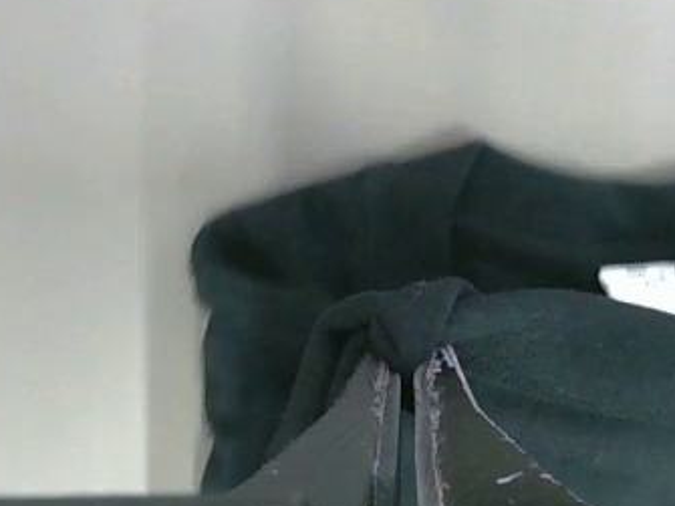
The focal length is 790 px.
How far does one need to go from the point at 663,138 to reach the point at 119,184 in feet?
0.526

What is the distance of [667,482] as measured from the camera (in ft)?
0.688

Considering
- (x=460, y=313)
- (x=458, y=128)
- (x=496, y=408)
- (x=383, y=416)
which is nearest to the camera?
(x=383, y=416)

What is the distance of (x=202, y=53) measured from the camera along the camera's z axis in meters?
0.183

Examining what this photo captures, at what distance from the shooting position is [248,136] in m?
0.190

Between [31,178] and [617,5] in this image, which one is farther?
[617,5]

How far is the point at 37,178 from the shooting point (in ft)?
0.577

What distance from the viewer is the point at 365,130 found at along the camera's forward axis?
0.659 feet

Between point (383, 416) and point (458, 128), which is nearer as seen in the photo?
point (383, 416)

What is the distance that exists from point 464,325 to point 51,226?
0.094 meters

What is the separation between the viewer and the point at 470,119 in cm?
21.1

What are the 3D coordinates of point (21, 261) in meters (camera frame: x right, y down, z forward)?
(-0.069, 0.002, 0.178)

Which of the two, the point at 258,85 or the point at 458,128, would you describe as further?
the point at 458,128

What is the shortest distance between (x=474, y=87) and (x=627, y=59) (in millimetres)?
53

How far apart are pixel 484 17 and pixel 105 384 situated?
0.133 meters

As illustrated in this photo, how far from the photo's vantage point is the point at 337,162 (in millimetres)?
200

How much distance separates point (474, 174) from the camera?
211 mm

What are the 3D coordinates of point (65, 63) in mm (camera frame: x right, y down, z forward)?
(-58, -40, 173)

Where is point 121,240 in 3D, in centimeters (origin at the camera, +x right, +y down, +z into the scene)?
(-4.9, -0.3, 18.5)

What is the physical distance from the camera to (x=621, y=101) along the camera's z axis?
228 mm

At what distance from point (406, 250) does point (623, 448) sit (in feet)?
0.247

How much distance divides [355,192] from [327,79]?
29 mm

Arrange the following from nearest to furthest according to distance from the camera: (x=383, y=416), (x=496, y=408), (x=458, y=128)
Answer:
(x=383, y=416) → (x=496, y=408) → (x=458, y=128)
